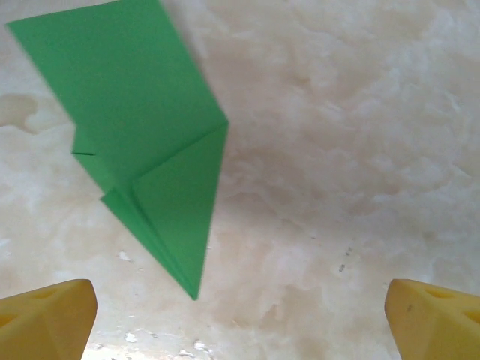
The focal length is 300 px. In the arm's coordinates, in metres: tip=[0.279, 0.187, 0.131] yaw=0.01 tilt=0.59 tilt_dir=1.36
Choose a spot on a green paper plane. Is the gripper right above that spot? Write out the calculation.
Green paper plane: at (154, 154)
Going straight down, the gripper lands at: (215, 253)
Offset right in the image ~ -0.042 m
Offset up in the image ~ 0.066 m
Image right, in the arm's axes = (cos(yaw), sin(yaw)) = (cos(0.01), sin(0.01)) = (1.000, 0.010)
Image up, in the arm's axes = (-sin(yaw), cos(yaw)) = (-0.010, 1.000)
Move = offset right * image right + offset up * image up = -0.042 * (1.000, 0.010) + 0.066 * (-0.010, 1.000) = (-0.043, 0.066) m
Goal = tip + move = (0.279, 0.187) + (-0.043, 0.066) = (0.236, 0.253) m
Length of the move = sqrt((-0.043)**2 + 0.066**2) = 0.079 m
Lined up (within 0.02 m)? 0.079 >= 0.02, so no
